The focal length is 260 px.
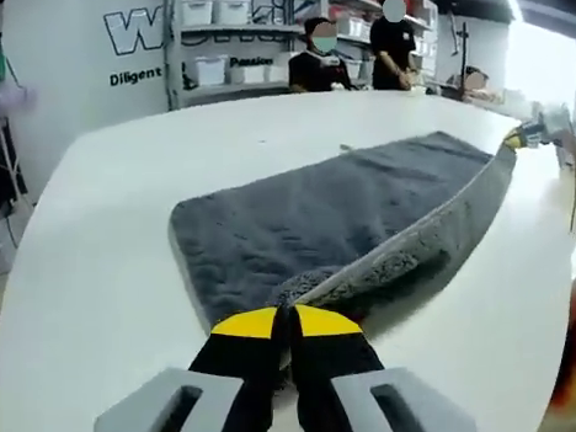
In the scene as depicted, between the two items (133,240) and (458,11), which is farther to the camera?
(458,11)

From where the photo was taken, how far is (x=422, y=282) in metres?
0.199

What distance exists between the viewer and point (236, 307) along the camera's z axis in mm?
187

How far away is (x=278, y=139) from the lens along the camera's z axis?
21.35 inches

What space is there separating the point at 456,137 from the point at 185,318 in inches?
30.36

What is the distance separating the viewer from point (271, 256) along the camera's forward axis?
0.232m

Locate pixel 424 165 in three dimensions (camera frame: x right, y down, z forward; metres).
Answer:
(0.241, -0.085, 0.411)

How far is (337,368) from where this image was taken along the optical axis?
71 millimetres

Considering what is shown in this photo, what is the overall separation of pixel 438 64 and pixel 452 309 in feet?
18.893

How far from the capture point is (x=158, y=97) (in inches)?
84.49

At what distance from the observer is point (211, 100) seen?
7.854ft

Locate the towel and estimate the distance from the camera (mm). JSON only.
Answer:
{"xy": [316, 224], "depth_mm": 274}

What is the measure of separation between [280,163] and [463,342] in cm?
37.0

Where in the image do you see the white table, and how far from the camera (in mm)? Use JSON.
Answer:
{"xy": [107, 267], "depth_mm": 217}

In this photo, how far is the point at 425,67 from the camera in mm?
3775

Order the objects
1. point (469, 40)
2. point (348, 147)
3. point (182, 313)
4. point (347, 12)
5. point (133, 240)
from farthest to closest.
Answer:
point (469, 40)
point (347, 12)
point (348, 147)
point (133, 240)
point (182, 313)

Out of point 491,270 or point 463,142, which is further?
point 463,142

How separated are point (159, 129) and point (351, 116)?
581mm

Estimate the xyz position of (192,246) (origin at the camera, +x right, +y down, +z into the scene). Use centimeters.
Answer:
(-9.3, 3.1, 24.2)
